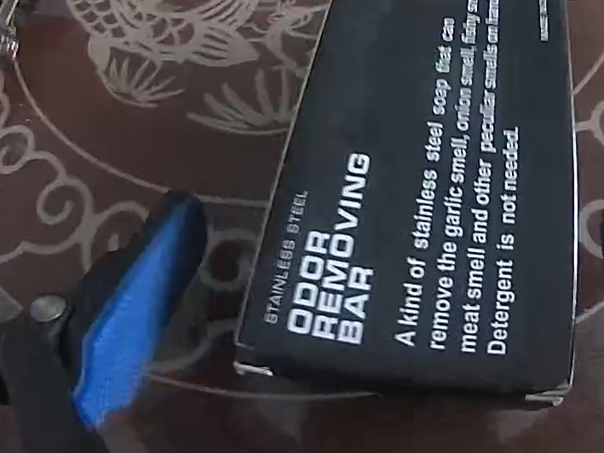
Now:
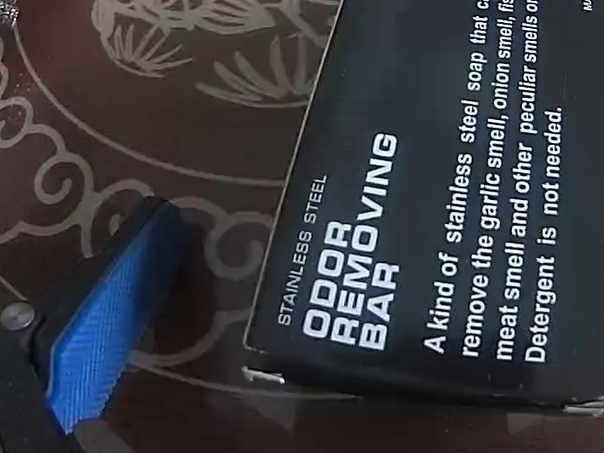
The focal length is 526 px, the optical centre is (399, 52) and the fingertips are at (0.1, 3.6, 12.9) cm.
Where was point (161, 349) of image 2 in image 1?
[160, 356]
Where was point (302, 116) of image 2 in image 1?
[283, 141]
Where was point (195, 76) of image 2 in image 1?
[186, 106]
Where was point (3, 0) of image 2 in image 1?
[4, 34]
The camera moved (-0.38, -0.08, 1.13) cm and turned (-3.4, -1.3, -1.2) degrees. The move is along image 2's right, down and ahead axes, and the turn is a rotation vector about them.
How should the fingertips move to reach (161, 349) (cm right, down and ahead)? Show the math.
In image 1: (160, 356)
Lens distortion: too large to triangulate
Estimated depth ~ 9.8 cm
Right of the camera ~ -5.5 cm
Down from the camera ~ 6.8 cm
From the fingertips = (right, down, depth) - fingertips = (-5.5, 6.8, 9.8) - (0.1, 3.6, 12.9) = (-5.6, 3.2, -3.1) cm
Between the fingers? no
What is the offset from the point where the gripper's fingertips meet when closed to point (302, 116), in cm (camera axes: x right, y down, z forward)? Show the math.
In image 1: (283, 141)
Lens distortion: small
Corrected for the turn = (283, 141) rotated by (3.4, 1.3, 1.2) degrees = (295, 107)
Shift in y = 107 - 116 = -9 px, too small to triangulate
Estimated depth ~ 13.5 cm
Right of the camera = (x - centre x) * depth / focal length = (302 - 399) * 13.5 / 526 = -2.5 cm
Down from the camera = (y - centre y) * depth / focal length = (116 - 52) * 13.5 / 526 = 1.6 cm
From the fingertips = (right, down, depth) - fingertips = (-2.5, 1.6, 13.5) - (0.1, 3.6, 12.9) = (-2.6, -2.0, 0.6) cm
Between the fingers? maybe
